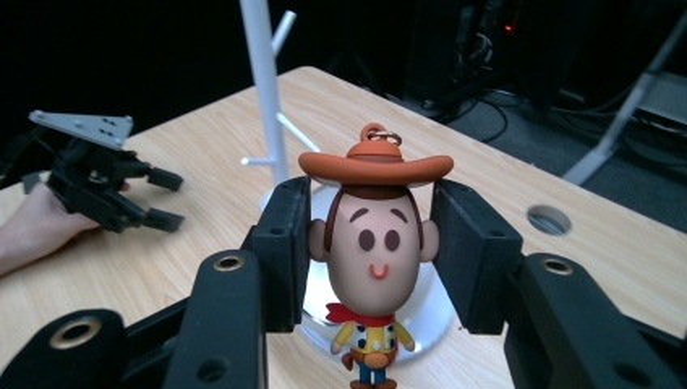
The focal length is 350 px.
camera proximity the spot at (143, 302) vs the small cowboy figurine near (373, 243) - the small cowboy figurine near (373, 243)
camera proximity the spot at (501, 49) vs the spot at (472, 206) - the spot at (472, 206)
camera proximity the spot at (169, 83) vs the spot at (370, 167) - the spot at (370, 167)
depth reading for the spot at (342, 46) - 149.2 cm
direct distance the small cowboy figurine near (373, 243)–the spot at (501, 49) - 192.6 cm
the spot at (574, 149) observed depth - 150.5 cm
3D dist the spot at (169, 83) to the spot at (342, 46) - 78.5 cm
